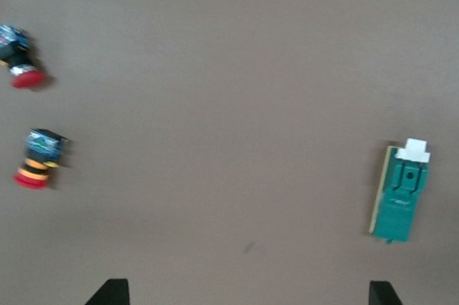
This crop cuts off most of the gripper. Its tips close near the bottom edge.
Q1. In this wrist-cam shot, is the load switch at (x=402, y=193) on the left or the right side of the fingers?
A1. right

